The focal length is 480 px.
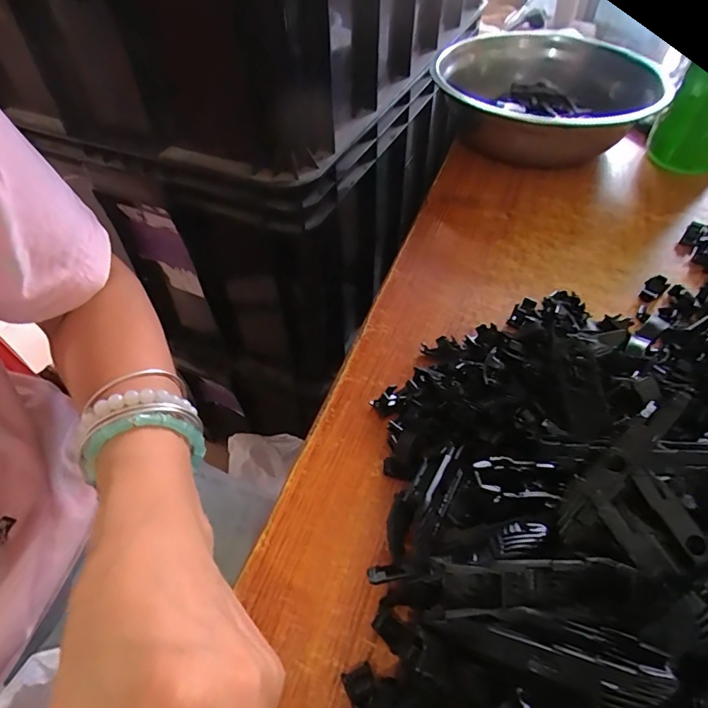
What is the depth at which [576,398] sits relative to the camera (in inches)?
9.18

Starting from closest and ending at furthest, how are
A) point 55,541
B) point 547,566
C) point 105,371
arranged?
1. point 547,566
2. point 105,371
3. point 55,541

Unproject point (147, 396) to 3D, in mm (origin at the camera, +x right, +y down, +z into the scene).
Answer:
(-104, 22, 240)

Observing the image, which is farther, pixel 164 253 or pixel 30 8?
pixel 164 253

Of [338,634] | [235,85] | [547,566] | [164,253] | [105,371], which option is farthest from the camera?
[164,253]

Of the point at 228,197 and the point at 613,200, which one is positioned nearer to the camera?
the point at 613,200

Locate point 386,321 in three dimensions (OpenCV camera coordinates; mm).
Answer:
(21, -21, 309)

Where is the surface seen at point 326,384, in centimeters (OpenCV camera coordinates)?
(-3.6, 3.9, 62.3)

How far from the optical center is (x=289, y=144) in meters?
0.385

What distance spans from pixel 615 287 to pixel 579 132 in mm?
135

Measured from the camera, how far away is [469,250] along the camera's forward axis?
36.4cm

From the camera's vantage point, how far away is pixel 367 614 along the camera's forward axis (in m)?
0.200

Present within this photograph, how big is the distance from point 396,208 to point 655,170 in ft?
1.128

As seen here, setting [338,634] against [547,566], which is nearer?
[547,566]

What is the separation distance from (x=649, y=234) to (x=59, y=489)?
1.503 ft

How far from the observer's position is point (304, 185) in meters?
0.404

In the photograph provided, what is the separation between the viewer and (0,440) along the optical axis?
294mm

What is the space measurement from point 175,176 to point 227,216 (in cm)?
5.7

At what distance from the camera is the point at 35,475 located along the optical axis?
0.302 metres

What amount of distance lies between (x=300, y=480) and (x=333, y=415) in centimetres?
4.0

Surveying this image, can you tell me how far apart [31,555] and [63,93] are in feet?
1.243

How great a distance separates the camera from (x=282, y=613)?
0.661 ft

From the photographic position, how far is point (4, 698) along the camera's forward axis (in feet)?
0.748
